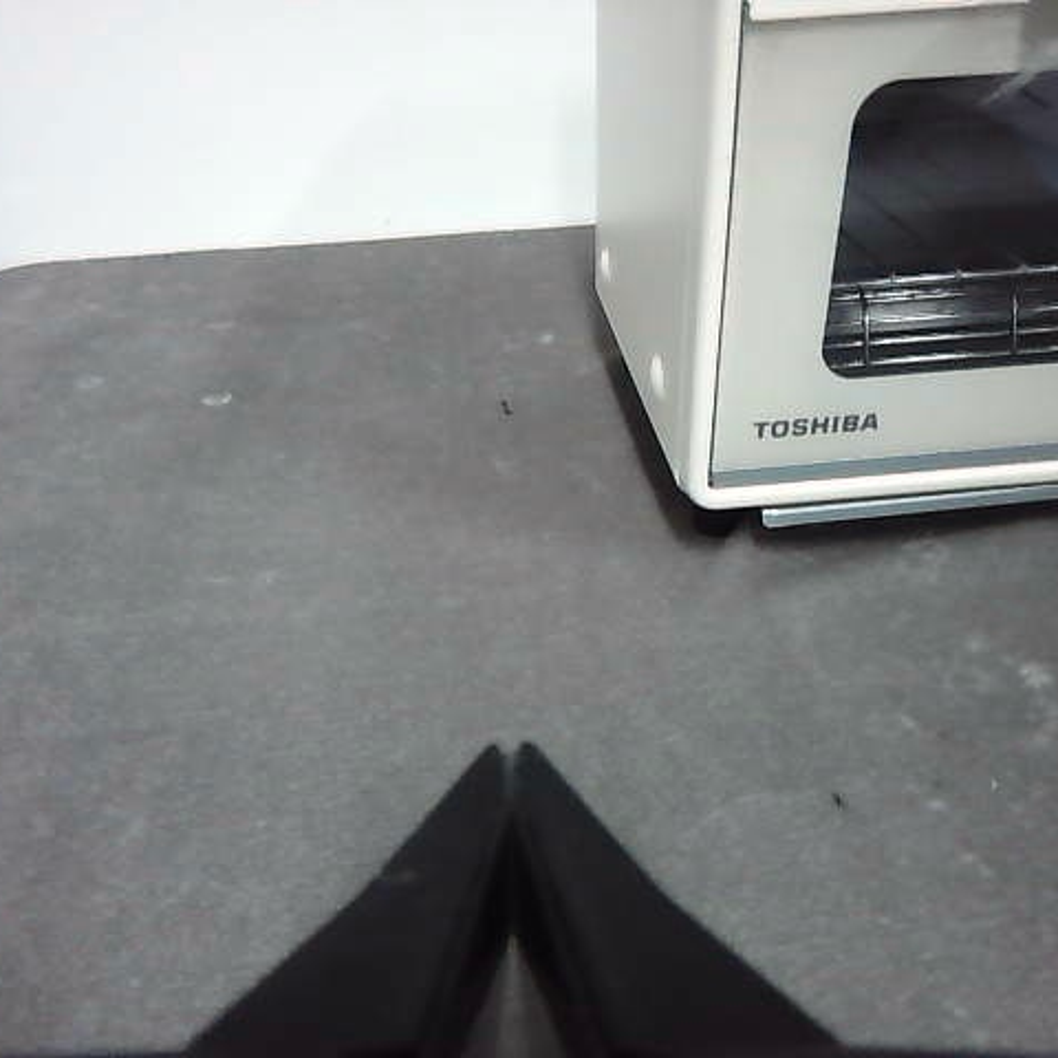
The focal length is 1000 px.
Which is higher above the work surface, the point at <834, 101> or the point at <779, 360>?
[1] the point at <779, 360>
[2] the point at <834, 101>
[2] the point at <834, 101>
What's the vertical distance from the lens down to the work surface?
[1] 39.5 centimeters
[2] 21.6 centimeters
[2] 21.6 centimeters
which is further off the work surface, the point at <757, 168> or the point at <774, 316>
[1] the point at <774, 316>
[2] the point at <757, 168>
[2] the point at <757, 168>
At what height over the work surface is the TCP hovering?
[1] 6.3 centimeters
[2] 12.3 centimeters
[2] 12.3 centimeters
